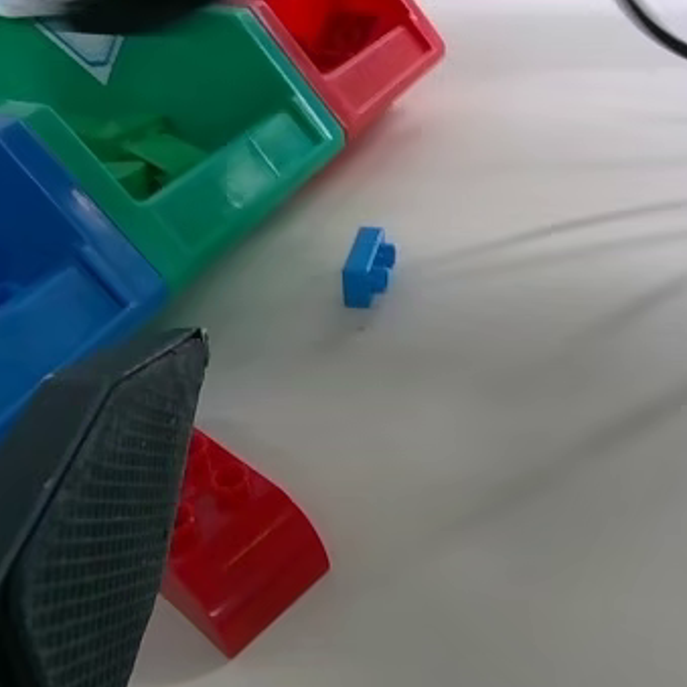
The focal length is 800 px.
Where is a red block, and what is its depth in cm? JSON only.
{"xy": [248, 552], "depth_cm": 16.4}
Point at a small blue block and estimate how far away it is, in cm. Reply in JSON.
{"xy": [365, 276], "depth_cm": 25.8}
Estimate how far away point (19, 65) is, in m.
0.340
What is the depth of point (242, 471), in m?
0.173
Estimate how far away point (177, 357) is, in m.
0.092
